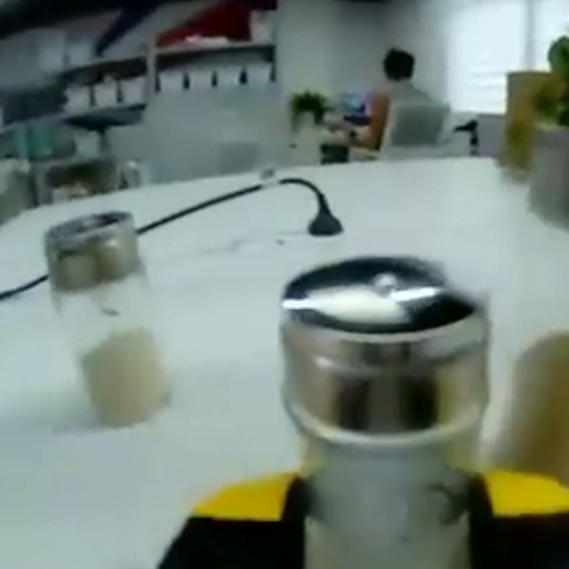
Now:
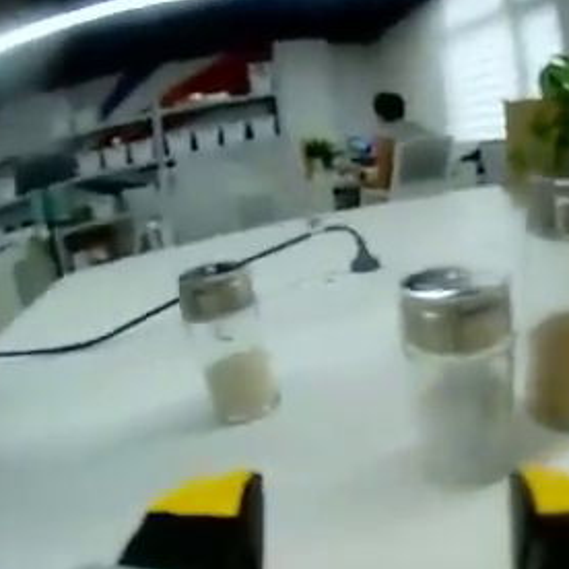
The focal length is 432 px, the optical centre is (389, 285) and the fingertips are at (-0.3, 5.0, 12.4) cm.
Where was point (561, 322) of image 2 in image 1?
[564, 347]
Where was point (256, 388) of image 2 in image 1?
[139, 382]
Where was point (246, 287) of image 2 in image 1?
[129, 249]
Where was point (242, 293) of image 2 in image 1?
[123, 257]
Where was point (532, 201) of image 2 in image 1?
[544, 168]
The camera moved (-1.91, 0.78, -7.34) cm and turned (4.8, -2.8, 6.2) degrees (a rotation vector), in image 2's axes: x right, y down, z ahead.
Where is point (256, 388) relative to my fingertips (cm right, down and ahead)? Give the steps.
Match in image 1: (139, 382)
Lens distortion: too large to triangulate
Depth: about 23.7 cm
Right of the camera: about -7.7 cm
Down from the camera: about 6.0 cm
Offset = (right, down, depth) - fingertips = (-7.7, 6.0, 23.7) - (-0.3, 5.0, 12.4) = (-7.4, 1.0, 11.3) cm
Between the fingers? no
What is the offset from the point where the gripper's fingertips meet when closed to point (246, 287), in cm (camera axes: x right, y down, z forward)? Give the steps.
Match in image 1: (129, 249)
Lens distortion: too large to triangulate
Depth: about 23.0 cm
Right of the camera: about -7.9 cm
Down from the camera: about 0.1 cm
Offset = (right, down, depth) - fingertips = (-7.9, 0.1, 23.0) - (-0.3, 5.0, 12.4) = (-7.6, -4.9, 10.6) cm
Between the fingers? no
